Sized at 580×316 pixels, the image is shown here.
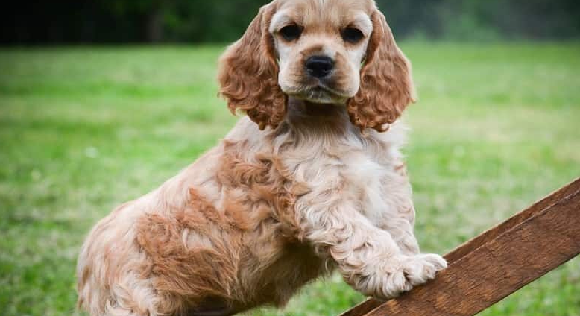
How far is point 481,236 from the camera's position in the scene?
3323mm

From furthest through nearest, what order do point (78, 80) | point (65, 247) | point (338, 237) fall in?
point (78, 80)
point (65, 247)
point (338, 237)

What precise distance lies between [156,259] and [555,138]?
10.9 metres

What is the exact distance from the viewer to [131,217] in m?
3.54

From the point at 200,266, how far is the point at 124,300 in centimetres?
34

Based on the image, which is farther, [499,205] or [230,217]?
[499,205]

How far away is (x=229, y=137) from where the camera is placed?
3.58 m

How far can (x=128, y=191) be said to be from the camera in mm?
8951

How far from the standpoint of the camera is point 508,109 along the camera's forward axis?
1666 centimetres

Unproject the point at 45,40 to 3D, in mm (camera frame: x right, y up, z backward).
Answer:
(-13436, 6468, -45412)

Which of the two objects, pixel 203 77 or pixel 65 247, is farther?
pixel 203 77

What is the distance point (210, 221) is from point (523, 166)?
313 inches

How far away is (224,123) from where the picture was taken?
1456cm

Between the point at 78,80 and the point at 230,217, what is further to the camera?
the point at 78,80

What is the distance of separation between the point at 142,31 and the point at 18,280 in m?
41.8

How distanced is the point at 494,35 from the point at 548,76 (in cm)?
1470

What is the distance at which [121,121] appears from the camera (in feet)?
48.5

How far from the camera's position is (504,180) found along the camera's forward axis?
31.6ft

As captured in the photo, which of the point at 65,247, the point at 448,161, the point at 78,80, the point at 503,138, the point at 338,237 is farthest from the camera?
the point at 78,80

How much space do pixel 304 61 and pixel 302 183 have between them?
1.57 feet

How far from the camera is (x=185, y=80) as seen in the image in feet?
67.4

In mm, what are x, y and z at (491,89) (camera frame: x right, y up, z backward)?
(4859, 1645, -19449)

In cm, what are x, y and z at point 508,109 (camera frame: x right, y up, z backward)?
(452, 99, -1665)
